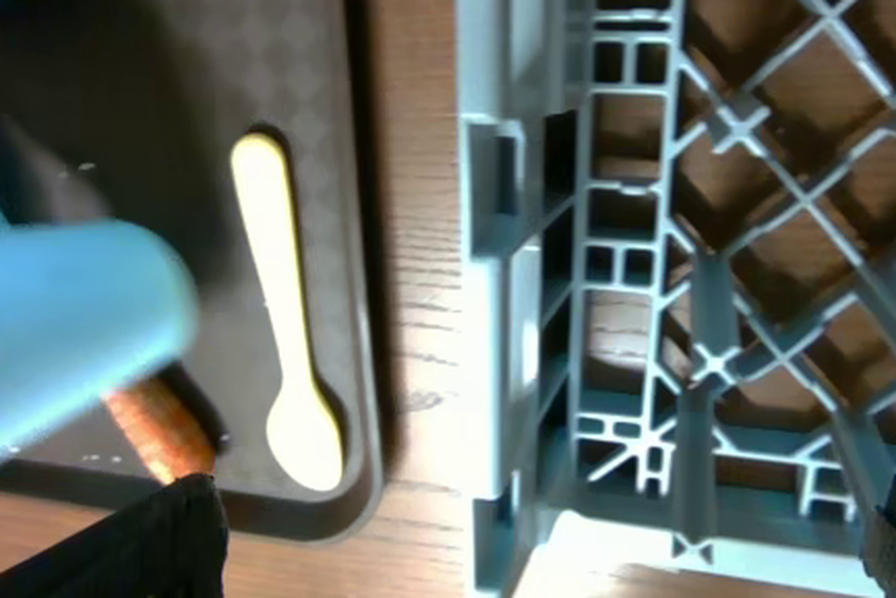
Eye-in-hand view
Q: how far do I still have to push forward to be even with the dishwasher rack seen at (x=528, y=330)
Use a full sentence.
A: Projected onto the approach axis, the distance from the fingertips to the dishwasher rack seen at (x=528, y=330) comes to 89 millimeters.
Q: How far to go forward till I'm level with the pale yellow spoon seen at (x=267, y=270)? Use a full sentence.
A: Projected onto the approach axis, the distance from the fingertips to the pale yellow spoon seen at (x=267, y=270) comes to 174 millimeters.
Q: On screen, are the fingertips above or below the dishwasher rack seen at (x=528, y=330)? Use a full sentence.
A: The fingertips appear below the dishwasher rack seen at (x=528, y=330) in the camera image.
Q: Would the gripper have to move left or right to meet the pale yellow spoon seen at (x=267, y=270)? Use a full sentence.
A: The side of the gripper that the pale yellow spoon seen at (x=267, y=270) is on is the left.
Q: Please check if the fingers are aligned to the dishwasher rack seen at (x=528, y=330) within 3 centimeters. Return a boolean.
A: True
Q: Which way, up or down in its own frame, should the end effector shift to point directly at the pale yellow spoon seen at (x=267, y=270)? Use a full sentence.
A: In the gripper's own frame, the vertical direction toward the pale yellow spoon seen at (x=267, y=270) is down.
